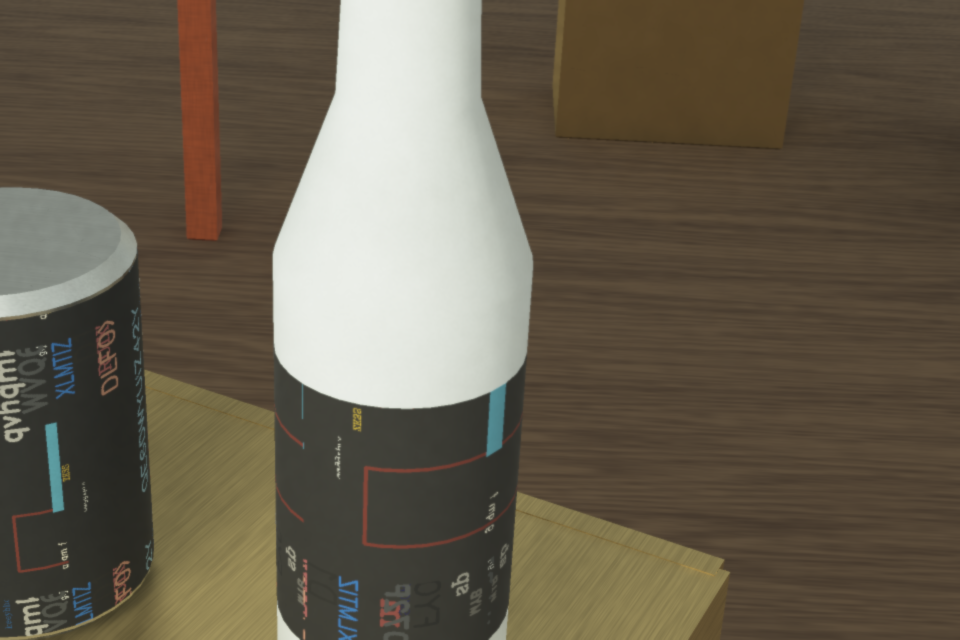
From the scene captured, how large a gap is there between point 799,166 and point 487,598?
2.650m

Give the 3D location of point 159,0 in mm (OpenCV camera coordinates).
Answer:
(-697, -695, 3606)

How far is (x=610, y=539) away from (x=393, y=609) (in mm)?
141

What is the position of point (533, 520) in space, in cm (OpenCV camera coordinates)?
(1.7, 6.4, 53.0)

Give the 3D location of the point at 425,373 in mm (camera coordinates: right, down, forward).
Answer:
(-12, 12, 365)

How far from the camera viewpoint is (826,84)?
335.1 cm

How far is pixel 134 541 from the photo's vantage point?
0.475 meters

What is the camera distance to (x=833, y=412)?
2.235m

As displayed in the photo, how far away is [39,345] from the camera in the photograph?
0.421 meters

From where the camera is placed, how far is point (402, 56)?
34.4cm

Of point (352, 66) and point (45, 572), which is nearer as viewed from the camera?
point (352, 66)

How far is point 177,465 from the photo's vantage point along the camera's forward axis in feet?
1.795

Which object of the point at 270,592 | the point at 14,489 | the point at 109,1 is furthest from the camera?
the point at 109,1

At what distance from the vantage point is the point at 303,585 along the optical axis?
40.3cm

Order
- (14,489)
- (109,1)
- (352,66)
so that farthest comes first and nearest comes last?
(109,1), (14,489), (352,66)

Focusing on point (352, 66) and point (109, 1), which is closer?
point (352, 66)

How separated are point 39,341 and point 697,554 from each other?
0.706 ft

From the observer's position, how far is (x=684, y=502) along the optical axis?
2032 mm

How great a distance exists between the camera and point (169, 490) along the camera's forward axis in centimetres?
53.5

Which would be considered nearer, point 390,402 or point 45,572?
point 390,402

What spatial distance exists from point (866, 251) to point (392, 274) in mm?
2413

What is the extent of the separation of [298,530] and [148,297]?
6.810ft

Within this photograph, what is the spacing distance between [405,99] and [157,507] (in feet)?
0.736
